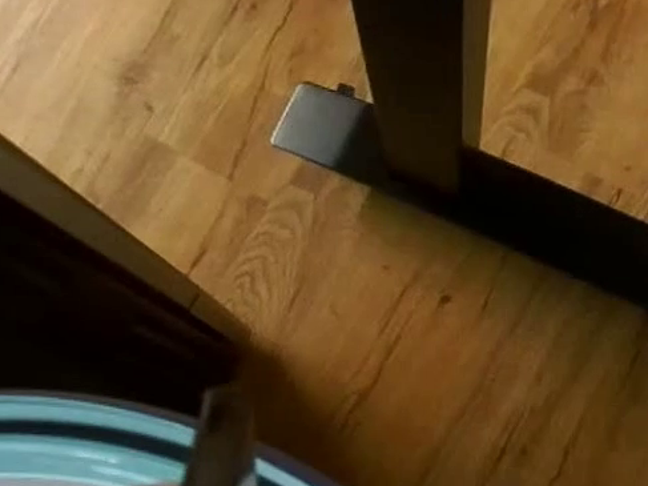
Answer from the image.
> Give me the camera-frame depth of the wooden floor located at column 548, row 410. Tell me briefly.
Around 103.0 centimeters.
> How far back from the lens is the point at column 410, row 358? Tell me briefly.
Estimated at 106.0 centimeters.
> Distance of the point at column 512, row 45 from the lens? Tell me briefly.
Close to 114.0 centimeters.
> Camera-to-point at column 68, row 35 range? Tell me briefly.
Depth: 120.7 centimeters.
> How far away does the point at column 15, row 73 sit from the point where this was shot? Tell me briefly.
120.3 centimeters, roughly.
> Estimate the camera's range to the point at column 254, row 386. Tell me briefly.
107.2 centimeters, roughly.
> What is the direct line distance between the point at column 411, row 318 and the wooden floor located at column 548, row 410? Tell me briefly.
That's roughly 17.8 centimeters.
